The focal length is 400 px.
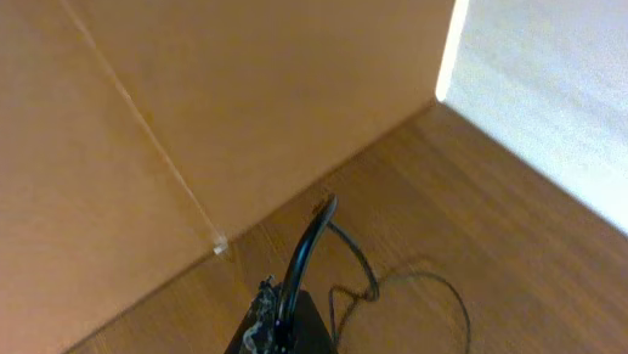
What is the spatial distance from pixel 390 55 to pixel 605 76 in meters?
0.23

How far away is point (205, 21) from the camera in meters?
0.31

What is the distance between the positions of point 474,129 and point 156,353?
0.55 m

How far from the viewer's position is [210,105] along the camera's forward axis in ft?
1.22

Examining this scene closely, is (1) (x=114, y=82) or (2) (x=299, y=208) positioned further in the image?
(2) (x=299, y=208)

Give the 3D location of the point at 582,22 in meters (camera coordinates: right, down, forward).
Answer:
(0.276, -0.159, 0.416)

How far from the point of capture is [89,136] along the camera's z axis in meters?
0.31

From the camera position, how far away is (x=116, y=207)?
38.4 centimetres

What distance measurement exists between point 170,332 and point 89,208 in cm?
21.6

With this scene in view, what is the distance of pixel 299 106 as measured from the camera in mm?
457

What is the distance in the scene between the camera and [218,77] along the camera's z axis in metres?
0.35

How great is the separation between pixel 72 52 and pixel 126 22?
0.04m

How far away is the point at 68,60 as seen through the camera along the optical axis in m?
0.26

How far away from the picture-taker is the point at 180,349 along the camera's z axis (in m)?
0.48

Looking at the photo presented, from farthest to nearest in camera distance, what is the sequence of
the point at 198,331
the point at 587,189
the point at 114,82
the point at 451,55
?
the point at 451,55, the point at 587,189, the point at 198,331, the point at 114,82

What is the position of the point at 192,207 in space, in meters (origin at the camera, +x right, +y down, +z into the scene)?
(-0.143, 0.036, 0.456)

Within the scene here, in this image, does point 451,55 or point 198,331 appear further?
point 451,55

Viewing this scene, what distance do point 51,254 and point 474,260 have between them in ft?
1.59

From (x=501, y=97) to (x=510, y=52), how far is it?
2.91 inches

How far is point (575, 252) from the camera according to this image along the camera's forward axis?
0.51 m

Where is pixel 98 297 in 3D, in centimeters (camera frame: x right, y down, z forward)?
(-26.0, 14.5, 46.1)

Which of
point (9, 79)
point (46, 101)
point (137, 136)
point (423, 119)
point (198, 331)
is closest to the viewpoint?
point (9, 79)
